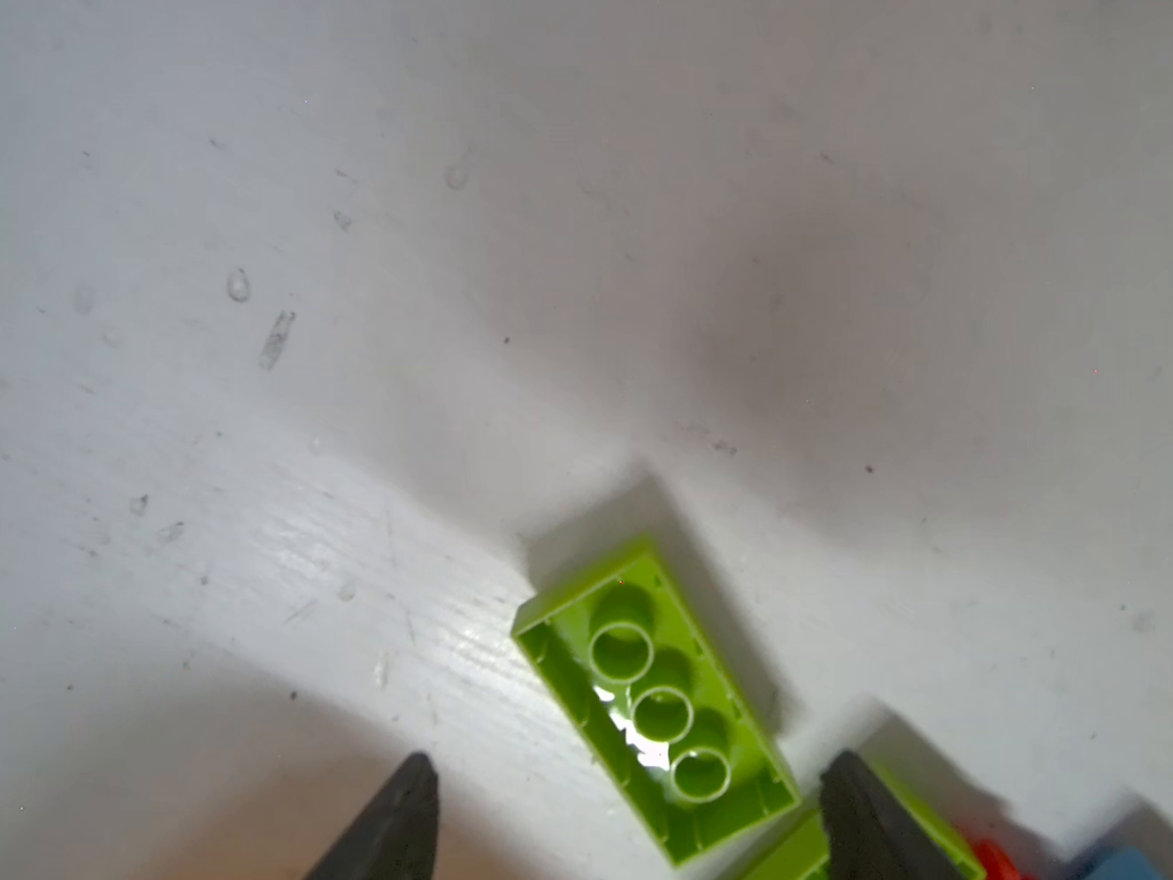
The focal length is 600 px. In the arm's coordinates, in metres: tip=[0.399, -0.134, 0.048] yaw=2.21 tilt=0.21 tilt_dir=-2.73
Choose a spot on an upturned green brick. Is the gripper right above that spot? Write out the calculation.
Upturned green brick: at (655, 705)
Where the gripper would land: (617, 679)
Error right in the picture ~ 0.008 m
Error up in the picture ~ -0.009 m
Picture right, in the arm's axes = (cos(yaw), sin(yaw)) = (cos(2.21), sin(2.21)) = (-0.597, 0.803)
Picture up, in the arm's axes = (-sin(yaw), cos(yaw)) = (-0.803, -0.597)
Move = error right * picture right + error up * picture up = 0.008 * (-0.597, 0.803) + (-0.009) * (-0.803, -0.597) = (0.002, 0.012) m
Goal = tip + move = (0.399, -0.134) + (0.002, 0.012) = (0.401, -0.122) m
Length of the move = sqrt(0.002**2 + 0.012**2) = 0.012 m
Lined up (within 0.02 m)? 0.012 < 0.02, so yes
